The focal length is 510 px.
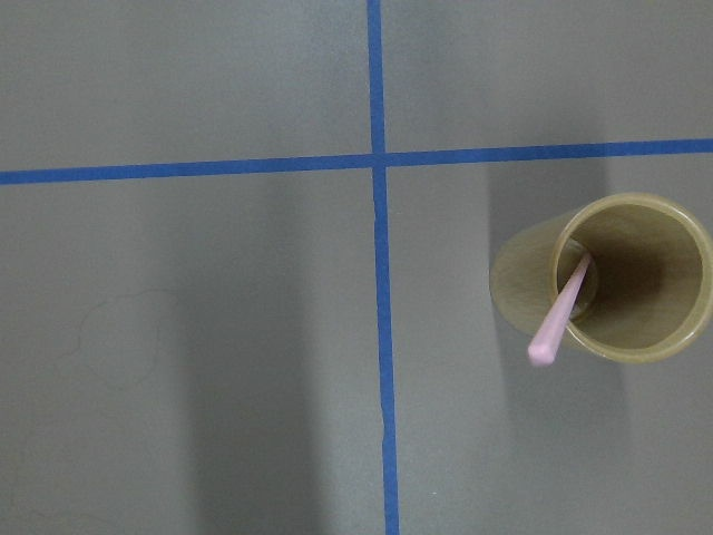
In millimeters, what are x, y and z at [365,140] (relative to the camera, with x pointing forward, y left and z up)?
(376, -6, 91)

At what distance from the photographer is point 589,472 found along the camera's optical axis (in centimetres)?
36.5

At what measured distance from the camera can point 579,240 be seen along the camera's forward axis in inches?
13.85

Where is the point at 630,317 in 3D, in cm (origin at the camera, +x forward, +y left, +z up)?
(29.6, -15.7, -2.9)

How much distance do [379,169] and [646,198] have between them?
18.2 cm

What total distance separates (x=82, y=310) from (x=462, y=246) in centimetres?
28.3

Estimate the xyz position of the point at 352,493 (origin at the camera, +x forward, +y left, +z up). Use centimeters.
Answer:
(37.1, 0.4, -16.4)

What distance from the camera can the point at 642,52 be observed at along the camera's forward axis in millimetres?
370

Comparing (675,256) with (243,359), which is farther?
(243,359)

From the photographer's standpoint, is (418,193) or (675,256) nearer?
(675,256)

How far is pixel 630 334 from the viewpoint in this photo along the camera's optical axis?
0.910 ft

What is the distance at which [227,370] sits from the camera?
0.376m

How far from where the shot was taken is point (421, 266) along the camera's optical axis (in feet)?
1.222

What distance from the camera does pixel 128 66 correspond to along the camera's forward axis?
383mm

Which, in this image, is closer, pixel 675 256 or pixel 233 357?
pixel 675 256

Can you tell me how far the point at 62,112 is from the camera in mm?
384

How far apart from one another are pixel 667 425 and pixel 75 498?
0.432 metres

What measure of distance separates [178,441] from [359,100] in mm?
282

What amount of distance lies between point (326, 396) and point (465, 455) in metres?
0.107

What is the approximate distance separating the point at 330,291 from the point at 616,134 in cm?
23.5

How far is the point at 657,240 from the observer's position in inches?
10.73
